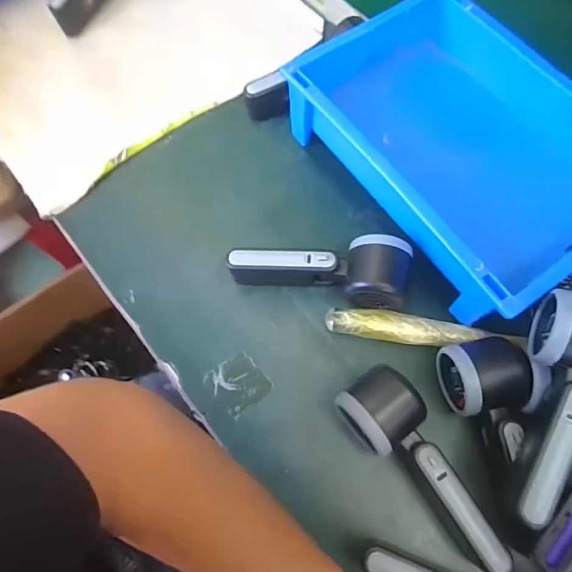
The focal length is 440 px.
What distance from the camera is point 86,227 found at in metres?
0.461

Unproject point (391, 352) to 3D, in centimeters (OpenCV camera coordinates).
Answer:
(9.7, 6.1, 40.4)

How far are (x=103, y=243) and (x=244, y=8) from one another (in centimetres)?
37.9

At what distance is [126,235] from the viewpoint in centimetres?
45.8

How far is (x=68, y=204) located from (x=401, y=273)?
14.03 inches

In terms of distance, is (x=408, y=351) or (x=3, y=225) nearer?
(x=408, y=351)

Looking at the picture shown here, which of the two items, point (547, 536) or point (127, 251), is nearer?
point (547, 536)

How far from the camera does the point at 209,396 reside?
397 mm

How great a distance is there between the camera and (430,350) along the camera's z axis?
0.397 metres

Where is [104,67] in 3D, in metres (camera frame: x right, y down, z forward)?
(-0.233, -0.280, 0.565)

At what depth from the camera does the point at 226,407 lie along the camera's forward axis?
1.292 ft

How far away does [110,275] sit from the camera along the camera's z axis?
17.30 inches

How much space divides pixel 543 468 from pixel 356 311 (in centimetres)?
18.2

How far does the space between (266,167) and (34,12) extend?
0.374 m

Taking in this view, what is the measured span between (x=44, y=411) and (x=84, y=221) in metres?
0.282

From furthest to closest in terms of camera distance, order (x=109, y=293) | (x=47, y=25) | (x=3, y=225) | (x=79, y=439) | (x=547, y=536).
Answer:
(x=3, y=225), (x=47, y=25), (x=109, y=293), (x=547, y=536), (x=79, y=439)

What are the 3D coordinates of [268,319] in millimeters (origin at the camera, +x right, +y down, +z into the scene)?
(-17, 32, 426)

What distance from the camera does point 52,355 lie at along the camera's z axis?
1.003 metres

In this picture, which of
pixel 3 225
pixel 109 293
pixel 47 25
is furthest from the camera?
pixel 3 225

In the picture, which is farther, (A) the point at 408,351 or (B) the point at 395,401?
(A) the point at 408,351

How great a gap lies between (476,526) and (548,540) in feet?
0.158

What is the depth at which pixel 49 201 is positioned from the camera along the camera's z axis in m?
0.483

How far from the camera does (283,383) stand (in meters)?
0.406
